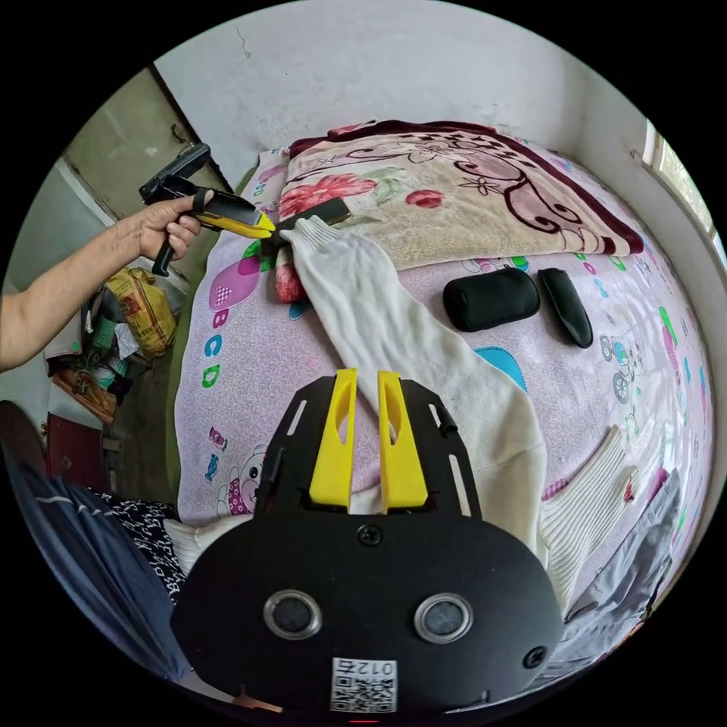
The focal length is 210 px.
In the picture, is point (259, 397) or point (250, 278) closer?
point (259, 397)

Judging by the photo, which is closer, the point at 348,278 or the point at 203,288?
the point at 348,278

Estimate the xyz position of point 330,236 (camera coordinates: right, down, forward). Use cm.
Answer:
(-6.9, -26.0, 36.4)

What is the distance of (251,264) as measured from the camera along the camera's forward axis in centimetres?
44.0

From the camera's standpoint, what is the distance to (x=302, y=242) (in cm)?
37.2

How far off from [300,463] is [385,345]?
27.2cm

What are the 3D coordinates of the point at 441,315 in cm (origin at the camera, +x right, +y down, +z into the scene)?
(12.4, -8.9, 32.8)

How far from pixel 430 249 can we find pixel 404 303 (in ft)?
0.348

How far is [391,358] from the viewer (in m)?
0.317

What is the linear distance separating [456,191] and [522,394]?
0.501 meters

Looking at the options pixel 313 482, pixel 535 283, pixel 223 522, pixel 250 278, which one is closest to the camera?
pixel 313 482

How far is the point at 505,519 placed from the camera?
198mm

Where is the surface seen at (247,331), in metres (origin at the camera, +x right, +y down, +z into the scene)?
(-0.233, -0.075, 0.375)

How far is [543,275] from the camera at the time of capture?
0.300 metres

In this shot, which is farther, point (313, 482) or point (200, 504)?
point (200, 504)

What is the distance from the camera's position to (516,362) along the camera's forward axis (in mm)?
283

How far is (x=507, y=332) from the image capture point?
0.301 m

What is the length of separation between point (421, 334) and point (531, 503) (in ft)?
0.954

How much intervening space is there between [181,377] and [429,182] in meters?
0.774

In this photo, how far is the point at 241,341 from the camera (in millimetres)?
369

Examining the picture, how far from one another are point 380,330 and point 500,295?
0.206 meters

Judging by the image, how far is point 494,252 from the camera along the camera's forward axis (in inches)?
12.87

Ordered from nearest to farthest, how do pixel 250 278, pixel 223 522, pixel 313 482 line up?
1. pixel 313 482
2. pixel 223 522
3. pixel 250 278
